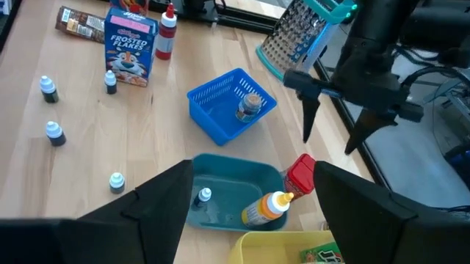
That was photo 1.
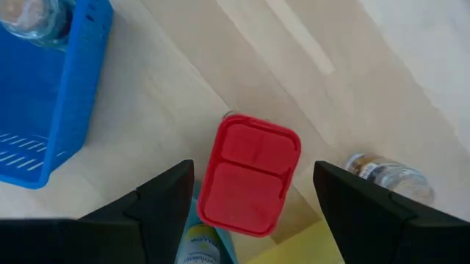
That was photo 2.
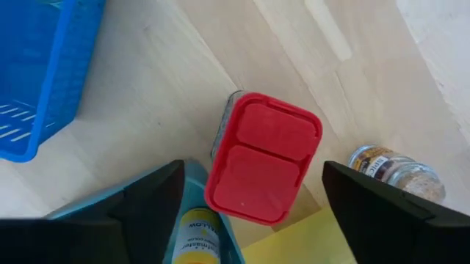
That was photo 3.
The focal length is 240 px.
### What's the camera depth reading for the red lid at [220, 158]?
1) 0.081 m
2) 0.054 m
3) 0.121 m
3

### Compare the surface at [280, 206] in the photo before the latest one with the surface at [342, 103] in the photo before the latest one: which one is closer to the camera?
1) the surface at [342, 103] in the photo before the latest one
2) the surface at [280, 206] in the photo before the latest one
2

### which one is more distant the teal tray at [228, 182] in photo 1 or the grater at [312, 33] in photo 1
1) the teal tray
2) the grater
2

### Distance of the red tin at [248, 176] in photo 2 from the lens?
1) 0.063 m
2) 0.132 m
2

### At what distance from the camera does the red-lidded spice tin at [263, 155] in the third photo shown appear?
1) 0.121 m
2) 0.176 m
1

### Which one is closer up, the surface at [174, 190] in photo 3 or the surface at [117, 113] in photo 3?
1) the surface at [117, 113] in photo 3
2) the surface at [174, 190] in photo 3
2

